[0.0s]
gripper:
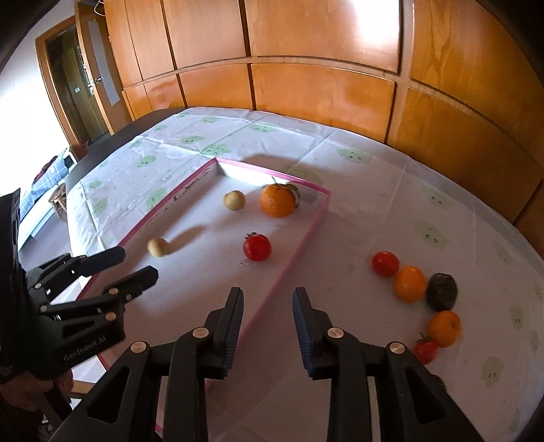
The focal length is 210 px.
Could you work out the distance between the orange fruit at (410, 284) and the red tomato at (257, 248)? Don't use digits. sixteen centimetres
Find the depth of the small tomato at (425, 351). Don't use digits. thirteen centimetres
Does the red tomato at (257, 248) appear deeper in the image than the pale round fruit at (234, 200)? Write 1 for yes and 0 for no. 0
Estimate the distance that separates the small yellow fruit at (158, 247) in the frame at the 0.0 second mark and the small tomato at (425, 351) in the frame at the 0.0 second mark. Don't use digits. thirty-one centimetres
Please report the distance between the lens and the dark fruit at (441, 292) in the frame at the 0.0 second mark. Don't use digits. sixteen centimetres
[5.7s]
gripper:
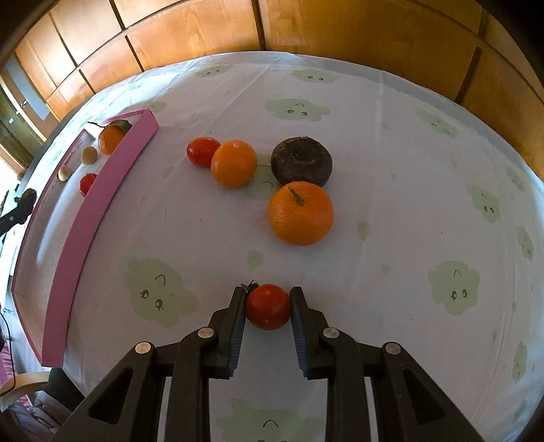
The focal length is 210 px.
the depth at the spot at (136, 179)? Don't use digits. eighteen centimetres
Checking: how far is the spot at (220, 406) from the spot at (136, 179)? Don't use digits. twenty-one centimetres
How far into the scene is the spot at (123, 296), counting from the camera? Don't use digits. thirteen centimetres
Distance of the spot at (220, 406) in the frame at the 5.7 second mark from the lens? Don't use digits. ten centimetres
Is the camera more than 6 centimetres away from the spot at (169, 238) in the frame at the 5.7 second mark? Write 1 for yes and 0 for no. 1
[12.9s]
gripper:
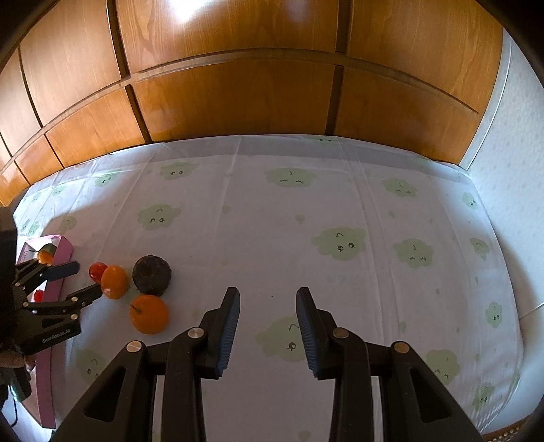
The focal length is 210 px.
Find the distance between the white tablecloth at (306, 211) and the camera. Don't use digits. twenty-six centimetres
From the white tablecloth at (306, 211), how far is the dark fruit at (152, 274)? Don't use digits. nineteen centimetres
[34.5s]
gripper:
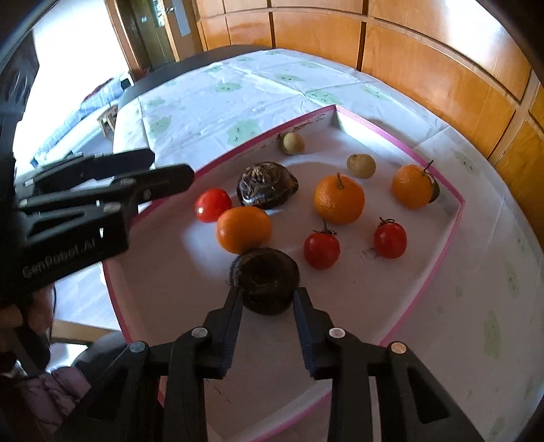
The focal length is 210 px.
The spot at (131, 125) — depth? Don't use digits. thirty centimetres
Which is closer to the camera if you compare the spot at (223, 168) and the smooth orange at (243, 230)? the smooth orange at (243, 230)
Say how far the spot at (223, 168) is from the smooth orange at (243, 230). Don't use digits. eight centimetres
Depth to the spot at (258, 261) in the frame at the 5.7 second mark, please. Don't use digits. fourteen centimetres
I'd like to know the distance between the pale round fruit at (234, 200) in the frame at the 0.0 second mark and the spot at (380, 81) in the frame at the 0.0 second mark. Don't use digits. thirty-seven centimetres
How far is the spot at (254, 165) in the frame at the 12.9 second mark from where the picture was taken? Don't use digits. thirty-one centimetres
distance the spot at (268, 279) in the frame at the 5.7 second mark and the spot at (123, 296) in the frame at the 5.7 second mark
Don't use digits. twelve centimetres
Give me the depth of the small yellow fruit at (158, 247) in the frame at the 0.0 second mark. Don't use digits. twenty-two centimetres
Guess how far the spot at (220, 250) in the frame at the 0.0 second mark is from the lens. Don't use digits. twenty-three centimetres
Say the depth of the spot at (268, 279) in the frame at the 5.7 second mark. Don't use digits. thirteen centimetres
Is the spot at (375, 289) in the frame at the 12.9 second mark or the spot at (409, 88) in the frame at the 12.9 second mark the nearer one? the spot at (375, 289) in the frame at the 12.9 second mark
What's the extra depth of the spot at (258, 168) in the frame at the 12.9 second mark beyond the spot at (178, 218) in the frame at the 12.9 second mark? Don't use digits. five centimetres
